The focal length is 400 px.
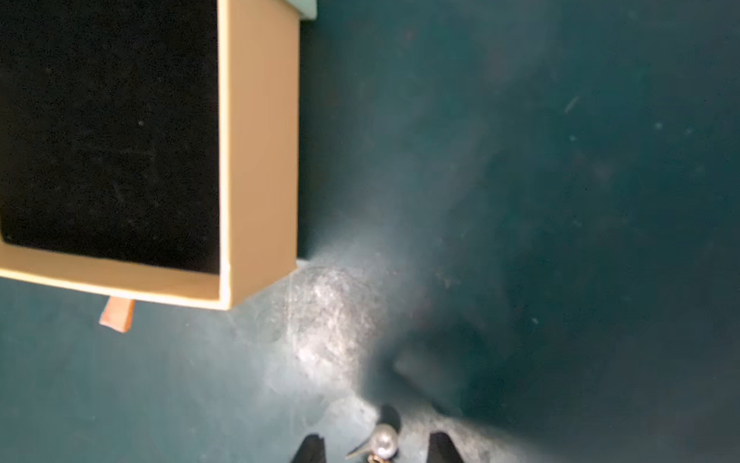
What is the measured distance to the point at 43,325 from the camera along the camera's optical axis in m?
0.143

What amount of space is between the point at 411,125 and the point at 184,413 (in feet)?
0.377

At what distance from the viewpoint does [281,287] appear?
11.7 centimetres

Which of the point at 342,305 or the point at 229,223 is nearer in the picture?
the point at 229,223

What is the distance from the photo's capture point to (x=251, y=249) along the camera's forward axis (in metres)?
0.089

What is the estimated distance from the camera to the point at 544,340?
10.1 cm

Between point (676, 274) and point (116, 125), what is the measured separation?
5.86 inches

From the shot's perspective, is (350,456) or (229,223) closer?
(229,223)

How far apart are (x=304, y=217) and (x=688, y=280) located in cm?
9.5

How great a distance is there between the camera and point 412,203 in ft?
0.344

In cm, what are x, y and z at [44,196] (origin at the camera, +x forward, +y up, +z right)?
(12.0, 1.0, -10.1)

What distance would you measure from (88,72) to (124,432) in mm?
114

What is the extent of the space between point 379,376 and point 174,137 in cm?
8.5

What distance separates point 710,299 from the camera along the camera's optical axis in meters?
0.091

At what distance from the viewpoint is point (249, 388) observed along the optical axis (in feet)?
0.407

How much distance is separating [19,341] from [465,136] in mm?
176

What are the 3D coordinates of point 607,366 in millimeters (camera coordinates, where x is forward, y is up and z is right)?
(98, -31, 58)

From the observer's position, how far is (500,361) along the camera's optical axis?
10.4 cm

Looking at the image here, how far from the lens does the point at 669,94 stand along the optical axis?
89mm

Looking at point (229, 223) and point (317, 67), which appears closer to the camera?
point (229, 223)

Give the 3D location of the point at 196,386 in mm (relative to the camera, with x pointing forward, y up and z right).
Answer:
(129, -48, -58)
